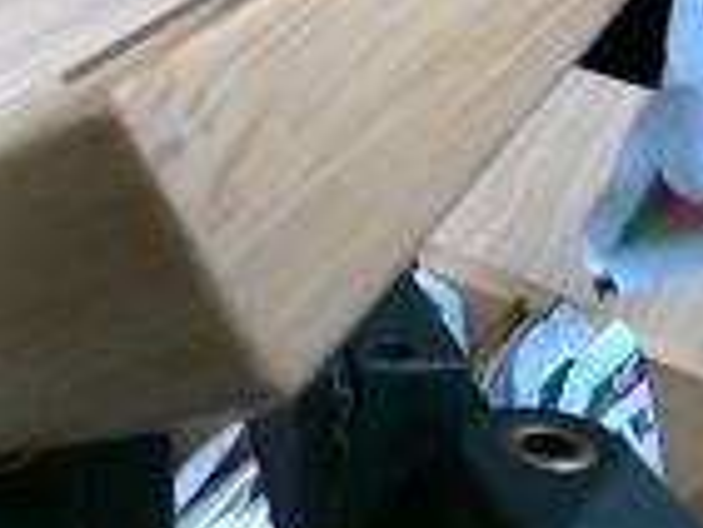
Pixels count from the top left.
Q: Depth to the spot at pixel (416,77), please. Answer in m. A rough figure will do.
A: Approx. 0.07 metres
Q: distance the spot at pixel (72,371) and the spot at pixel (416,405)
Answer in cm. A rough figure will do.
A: Approx. 3 centimetres
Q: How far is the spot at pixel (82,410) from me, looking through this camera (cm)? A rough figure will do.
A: Approx. 6 centimetres
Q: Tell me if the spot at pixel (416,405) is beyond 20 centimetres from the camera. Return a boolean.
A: False
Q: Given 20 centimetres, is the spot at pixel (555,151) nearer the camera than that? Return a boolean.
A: False
